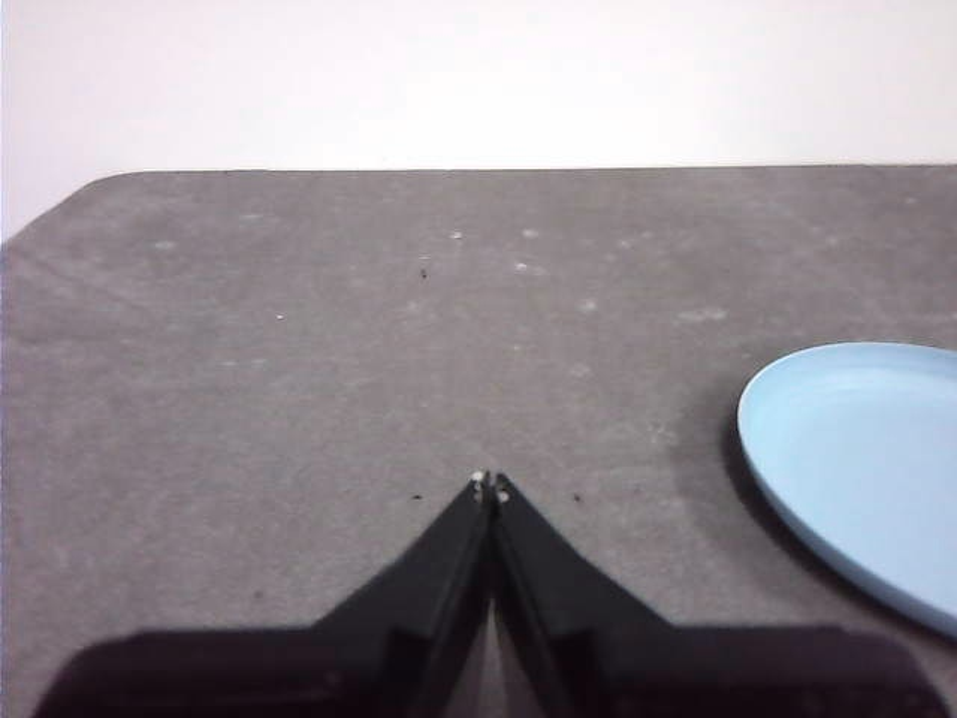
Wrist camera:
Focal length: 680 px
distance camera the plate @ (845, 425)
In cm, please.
Estimated at 35.5 cm.
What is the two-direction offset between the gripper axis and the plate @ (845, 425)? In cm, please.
Go 18.5 cm right and 8.4 cm down.
